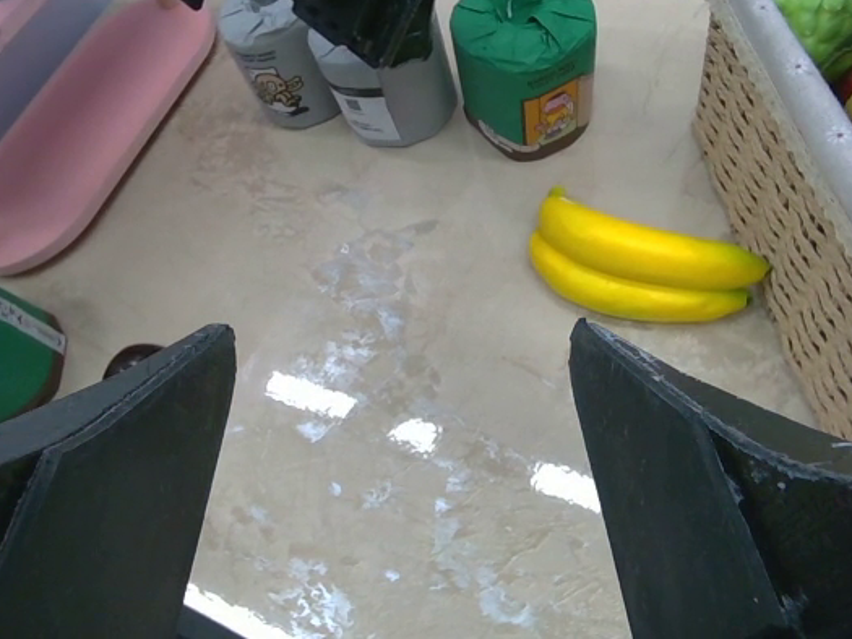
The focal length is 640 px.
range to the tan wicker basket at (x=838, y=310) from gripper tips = 0.301 meters
